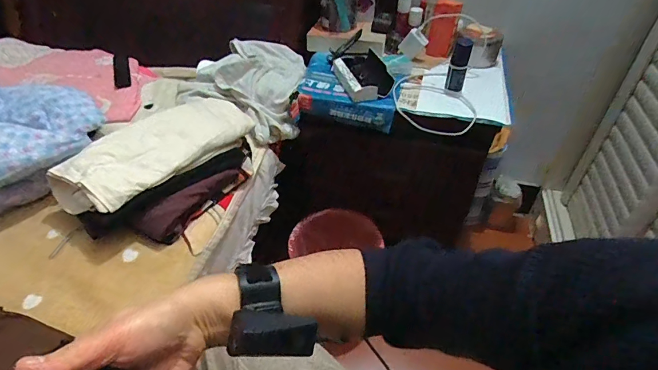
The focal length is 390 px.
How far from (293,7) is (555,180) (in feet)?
3.34

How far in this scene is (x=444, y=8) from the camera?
3.066 feet

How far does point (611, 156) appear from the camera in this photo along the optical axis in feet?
3.38

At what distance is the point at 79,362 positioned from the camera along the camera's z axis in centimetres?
25.2

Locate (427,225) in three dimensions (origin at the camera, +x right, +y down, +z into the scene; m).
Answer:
(0.294, 0.120, 1.165)

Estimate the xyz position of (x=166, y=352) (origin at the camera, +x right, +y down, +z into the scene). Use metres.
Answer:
(-0.125, 0.128, 0.300)

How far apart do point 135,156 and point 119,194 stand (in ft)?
0.27

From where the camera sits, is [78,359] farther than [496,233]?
No

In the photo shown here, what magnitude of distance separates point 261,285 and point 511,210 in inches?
48.25

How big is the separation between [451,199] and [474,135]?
0.28m

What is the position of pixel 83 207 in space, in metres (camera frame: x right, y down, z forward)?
(-0.385, 0.035, 0.613)

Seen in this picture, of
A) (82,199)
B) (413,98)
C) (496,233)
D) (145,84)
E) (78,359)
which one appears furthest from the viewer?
(496,233)

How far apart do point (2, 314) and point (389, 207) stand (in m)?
0.84

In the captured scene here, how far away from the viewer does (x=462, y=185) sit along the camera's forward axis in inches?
40.55

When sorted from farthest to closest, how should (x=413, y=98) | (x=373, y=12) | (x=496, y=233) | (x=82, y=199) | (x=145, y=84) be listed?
1. (x=496, y=233)
2. (x=373, y=12)
3. (x=145, y=84)
4. (x=413, y=98)
5. (x=82, y=199)

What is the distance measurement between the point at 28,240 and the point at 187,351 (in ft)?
1.63

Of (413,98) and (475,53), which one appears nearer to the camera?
(413,98)

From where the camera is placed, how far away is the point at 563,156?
1295 millimetres

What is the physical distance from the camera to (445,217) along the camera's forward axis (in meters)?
1.14

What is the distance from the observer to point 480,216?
52.72 inches

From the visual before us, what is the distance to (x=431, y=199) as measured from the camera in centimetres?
107.2

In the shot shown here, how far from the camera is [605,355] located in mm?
208

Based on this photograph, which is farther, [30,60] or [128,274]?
[30,60]
